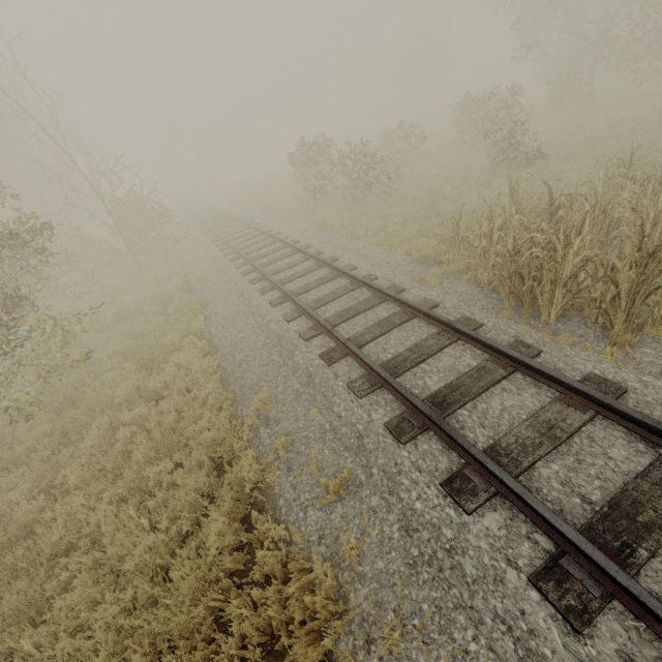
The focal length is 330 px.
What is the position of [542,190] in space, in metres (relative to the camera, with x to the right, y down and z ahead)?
(7.23, -4.79, 11.31)

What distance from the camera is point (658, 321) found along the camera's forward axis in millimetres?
5059

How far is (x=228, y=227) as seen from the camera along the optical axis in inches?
698

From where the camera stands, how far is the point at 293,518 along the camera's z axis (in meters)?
3.94

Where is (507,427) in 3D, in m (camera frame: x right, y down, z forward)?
(2.09, 1.15, 3.93)

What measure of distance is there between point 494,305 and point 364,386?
3.10 m

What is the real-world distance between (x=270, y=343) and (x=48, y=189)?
24198 millimetres

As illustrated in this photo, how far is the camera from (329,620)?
3.05 meters

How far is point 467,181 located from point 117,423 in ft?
47.9

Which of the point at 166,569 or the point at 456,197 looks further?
the point at 456,197

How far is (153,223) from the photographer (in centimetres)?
1864

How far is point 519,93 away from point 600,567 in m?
20.6

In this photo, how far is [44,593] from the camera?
416 centimetres

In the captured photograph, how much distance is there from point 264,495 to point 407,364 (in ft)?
9.20

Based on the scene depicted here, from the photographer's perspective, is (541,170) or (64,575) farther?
(541,170)

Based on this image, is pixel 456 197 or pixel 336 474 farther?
pixel 456 197

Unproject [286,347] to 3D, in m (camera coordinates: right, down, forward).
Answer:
(-0.92, 0.33, 6.75)

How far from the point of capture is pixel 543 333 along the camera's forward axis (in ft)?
16.6

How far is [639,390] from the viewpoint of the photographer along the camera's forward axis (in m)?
3.88

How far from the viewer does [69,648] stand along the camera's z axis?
11.5 feet

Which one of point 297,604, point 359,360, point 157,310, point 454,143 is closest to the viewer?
point 297,604

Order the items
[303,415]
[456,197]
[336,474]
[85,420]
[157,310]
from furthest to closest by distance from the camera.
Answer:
[456,197] > [157,310] > [85,420] > [303,415] > [336,474]
